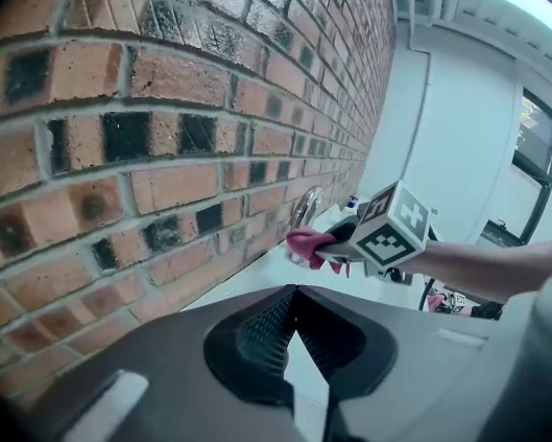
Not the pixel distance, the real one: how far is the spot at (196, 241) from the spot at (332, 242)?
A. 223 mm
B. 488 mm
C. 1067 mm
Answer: A.
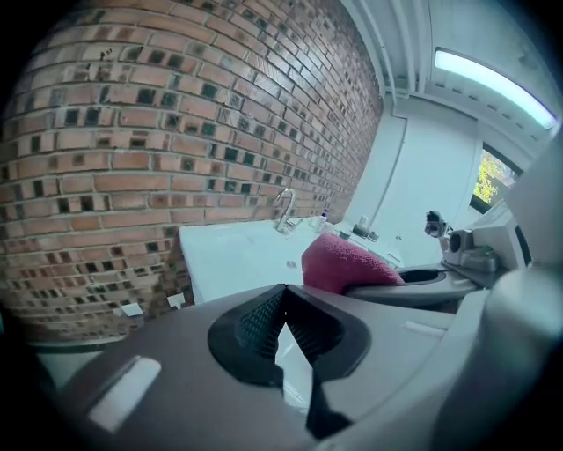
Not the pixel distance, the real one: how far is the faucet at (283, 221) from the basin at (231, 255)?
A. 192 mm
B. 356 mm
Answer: B.
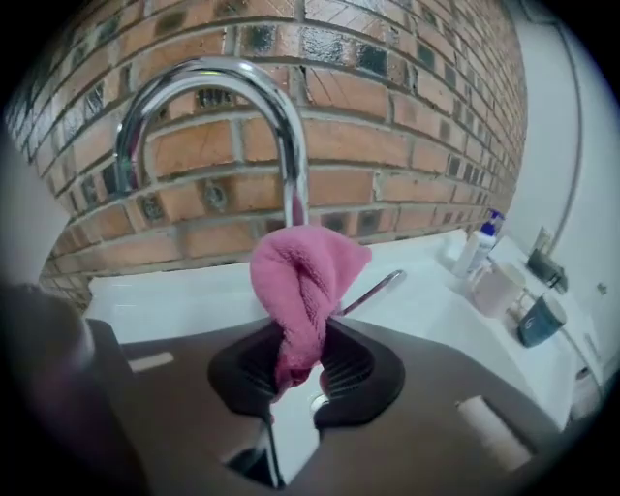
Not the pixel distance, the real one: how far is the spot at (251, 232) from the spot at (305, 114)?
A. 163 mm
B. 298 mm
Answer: A.
